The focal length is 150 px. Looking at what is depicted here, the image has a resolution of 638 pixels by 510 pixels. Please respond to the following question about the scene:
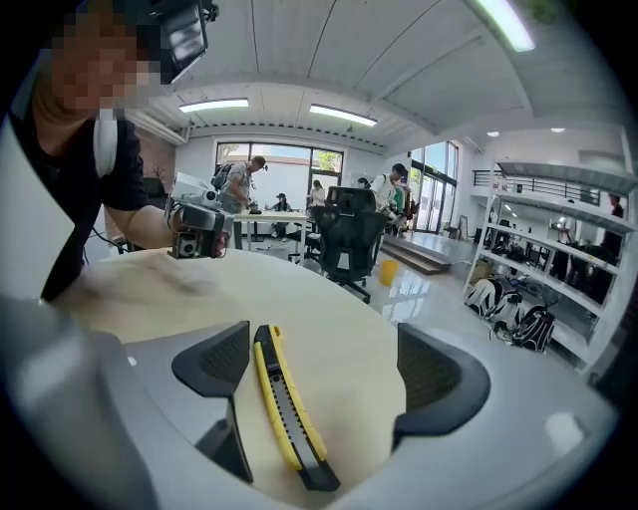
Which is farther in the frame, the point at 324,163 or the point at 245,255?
the point at 324,163

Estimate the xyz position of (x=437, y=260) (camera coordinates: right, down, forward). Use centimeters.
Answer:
(213.3, 16.9, 237.2)

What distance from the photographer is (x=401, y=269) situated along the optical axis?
237.6 centimetres

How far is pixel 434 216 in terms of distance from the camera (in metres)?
5.022

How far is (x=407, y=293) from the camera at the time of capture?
66.60 inches

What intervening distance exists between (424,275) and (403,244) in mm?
1344

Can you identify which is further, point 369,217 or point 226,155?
point 226,155

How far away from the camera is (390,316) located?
131.2cm

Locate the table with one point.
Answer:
(339, 320)

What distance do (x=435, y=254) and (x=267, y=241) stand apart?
144.49 inches

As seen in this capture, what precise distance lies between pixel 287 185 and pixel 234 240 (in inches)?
104.84

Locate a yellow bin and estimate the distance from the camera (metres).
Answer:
(390, 268), 1.802 metres

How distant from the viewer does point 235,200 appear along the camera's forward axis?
1.799m

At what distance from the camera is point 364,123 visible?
6.962ft

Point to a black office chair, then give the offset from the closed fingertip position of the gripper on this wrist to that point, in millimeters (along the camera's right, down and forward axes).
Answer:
(349, 234), offset (209, -173, 952)

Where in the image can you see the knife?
(283, 408)

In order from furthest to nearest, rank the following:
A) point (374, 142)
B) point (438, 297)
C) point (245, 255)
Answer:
point (374, 142), point (438, 297), point (245, 255)

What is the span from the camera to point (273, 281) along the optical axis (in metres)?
0.311

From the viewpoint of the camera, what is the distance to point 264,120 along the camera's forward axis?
8.779 feet

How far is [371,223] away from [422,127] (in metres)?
2.842

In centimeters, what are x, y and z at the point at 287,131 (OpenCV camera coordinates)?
(-83.6, -298.3, 313.8)
